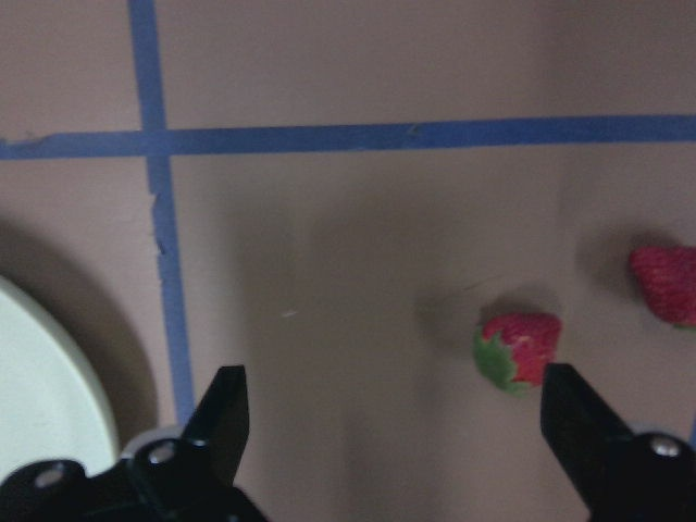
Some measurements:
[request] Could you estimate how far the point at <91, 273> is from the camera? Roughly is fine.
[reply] 21 centimetres
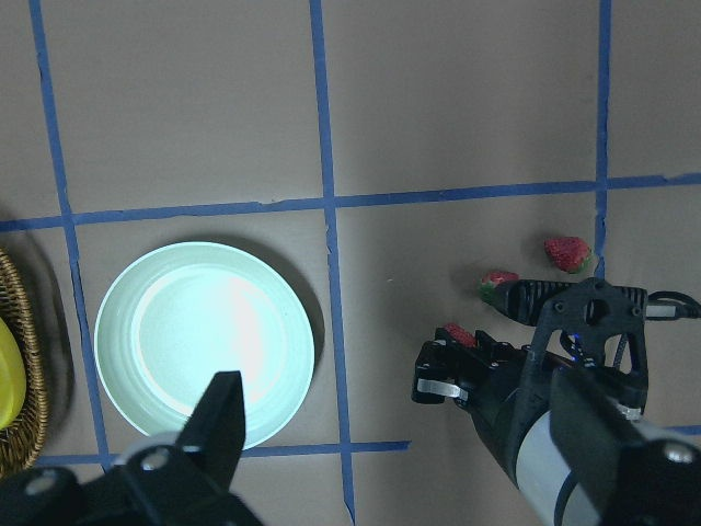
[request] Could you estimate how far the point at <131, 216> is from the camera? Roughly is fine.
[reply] 46 centimetres
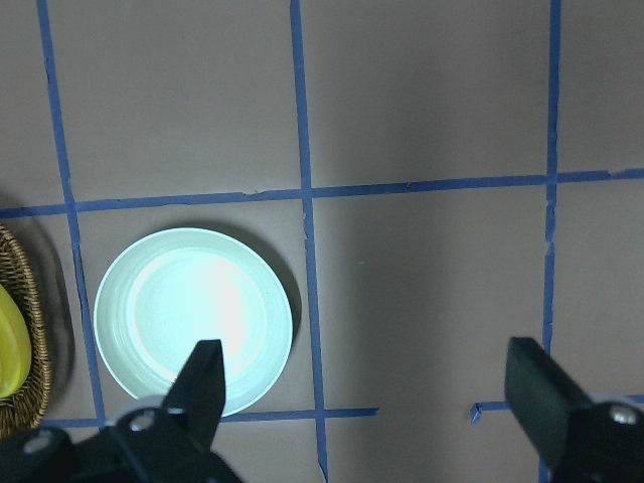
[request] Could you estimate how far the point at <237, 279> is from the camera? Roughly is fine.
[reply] 47 centimetres
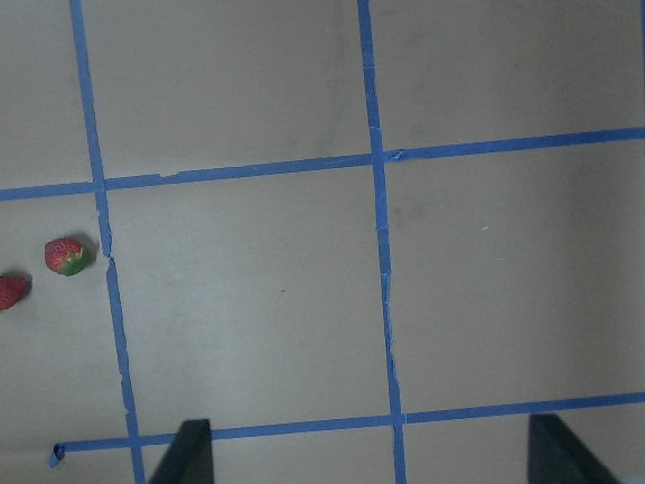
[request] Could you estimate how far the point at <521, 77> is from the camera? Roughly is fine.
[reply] 44 centimetres
